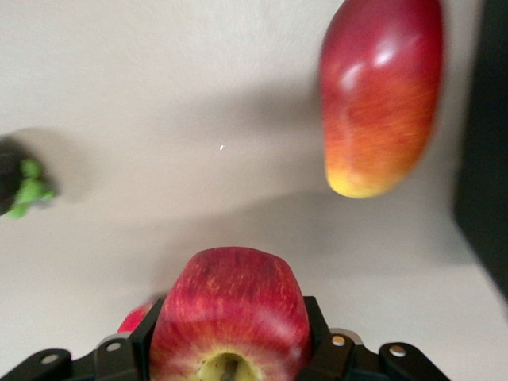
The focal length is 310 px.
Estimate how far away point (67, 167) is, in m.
0.252
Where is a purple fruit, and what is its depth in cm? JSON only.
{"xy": [20, 186], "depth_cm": 23.3}
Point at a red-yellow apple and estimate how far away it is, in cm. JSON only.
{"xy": [228, 313], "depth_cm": 11.2}
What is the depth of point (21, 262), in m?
0.308
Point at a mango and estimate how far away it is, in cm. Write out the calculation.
Position in the image: (381, 90)
Edges: (321, 99), (438, 99)
Size in the image = 438 - 321 = 117 px
Real size ≈ 5.8 cm
Depth = focal length · real size / size in the image = 310 · 5.8 / 117 = 15.4 cm
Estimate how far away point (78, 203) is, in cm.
26.7
